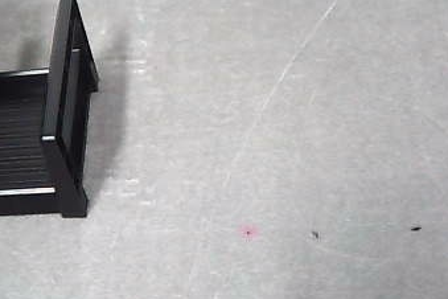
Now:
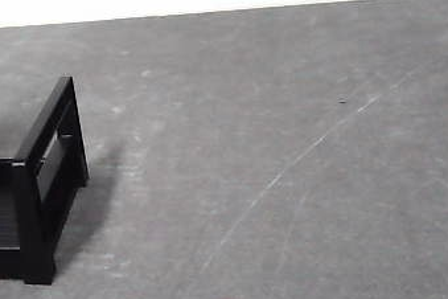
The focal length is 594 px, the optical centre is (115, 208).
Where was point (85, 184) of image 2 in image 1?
[96, 88]
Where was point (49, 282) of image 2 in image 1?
[85, 214]
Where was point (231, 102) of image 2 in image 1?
out of view
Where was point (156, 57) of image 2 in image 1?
out of view
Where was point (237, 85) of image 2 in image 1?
out of view
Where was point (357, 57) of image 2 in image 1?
out of view
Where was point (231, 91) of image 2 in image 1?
out of view
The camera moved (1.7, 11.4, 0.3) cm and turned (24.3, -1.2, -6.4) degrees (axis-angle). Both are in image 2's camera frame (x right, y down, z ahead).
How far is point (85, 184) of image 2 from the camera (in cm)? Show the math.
Same point in image 1: (96, 88)
Lens distortion: small
Without the rotation = (96, 88) rotated by (-24.3, 1.2, 6.4) degrees = (108, 343)
Disparity in y = 343 − 184 = 159 px
Pixels from centre = 343 − 208 = 135 px
Depth = (focal length × move down − pixels from centre × move ahead) / disparity = (594 × 11.4 − 135 × 0.3) / 159 = (6771.6 − 40.5) / 159 = 6731.1 / 159 = 42.3 cm
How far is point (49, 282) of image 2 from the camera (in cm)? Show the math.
Same point in image 1: (85, 214)
Lens distortion: small
Without the rotation = (85, 214) rotated by (-24.3, 1.2, 6.4) degrees = (79, 480)
Disparity in y = 480 − 282 = 198 px
Pixels from centre = 480 − 208 = 272 px
Depth = (focal length × move down − pixels from centre × move ahead) / disparity = (594 × 11.4 − 272 × 0.3) / 198 = (6771.6 − 81.6) / 198 = 6690 / 198 = 33.8 cm
